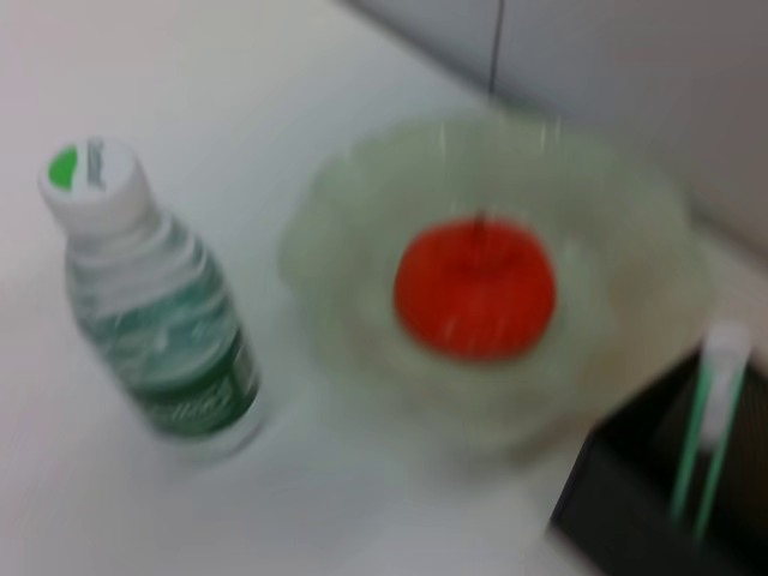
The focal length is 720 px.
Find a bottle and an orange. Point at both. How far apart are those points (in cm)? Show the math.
Bottle: pixel (157, 337), depth ≈ 27.5 cm
Orange: pixel (474, 287), depth ≈ 35.7 cm
Gap across the image ≈ 13.0 cm
Depth gap = 35.7 - 27.5 = 8.2 cm
Straight-line distance = √(gap across the image² + depth gap²) = √(13.0² + 8.2²) = 15.4 cm
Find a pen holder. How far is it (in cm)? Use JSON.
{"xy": [648, 517], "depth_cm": 24.8}
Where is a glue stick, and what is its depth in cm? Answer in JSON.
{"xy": [714, 409], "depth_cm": 26.2}
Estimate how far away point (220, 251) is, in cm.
44.2
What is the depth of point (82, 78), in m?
0.548
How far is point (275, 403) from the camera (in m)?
0.378
